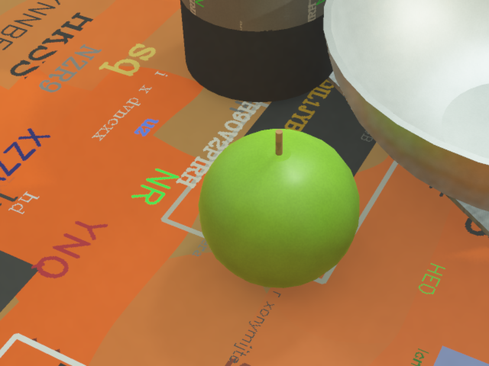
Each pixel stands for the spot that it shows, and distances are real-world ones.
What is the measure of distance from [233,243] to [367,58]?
5.03 inches

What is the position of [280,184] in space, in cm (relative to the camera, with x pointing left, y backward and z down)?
(-1.2, -30.1, 0.1)

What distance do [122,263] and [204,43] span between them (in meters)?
0.114

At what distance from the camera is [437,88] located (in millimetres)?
407

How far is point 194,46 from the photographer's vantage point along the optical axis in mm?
410

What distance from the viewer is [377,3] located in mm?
400

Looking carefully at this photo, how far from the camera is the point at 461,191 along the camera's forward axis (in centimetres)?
31.3

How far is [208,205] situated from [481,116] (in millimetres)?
150

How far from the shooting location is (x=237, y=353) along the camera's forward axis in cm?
31.5

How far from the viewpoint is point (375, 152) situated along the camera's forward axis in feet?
1.278

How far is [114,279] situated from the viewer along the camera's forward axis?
34.1cm

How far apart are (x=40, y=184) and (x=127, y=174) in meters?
0.037

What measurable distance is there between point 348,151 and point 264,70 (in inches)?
2.09

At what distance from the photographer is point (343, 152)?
15.36 inches

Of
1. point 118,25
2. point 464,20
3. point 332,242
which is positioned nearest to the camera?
point 332,242

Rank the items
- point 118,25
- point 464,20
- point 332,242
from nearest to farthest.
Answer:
point 332,242
point 464,20
point 118,25

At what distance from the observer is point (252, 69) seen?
1.310 ft

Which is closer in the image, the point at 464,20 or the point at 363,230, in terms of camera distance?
the point at 363,230

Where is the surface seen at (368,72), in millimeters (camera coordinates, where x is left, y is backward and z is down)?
(-55, -387, -49)

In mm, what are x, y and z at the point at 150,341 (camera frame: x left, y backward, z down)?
(34, -320, 58)

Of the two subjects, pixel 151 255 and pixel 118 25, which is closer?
pixel 151 255

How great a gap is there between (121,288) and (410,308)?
11.0cm
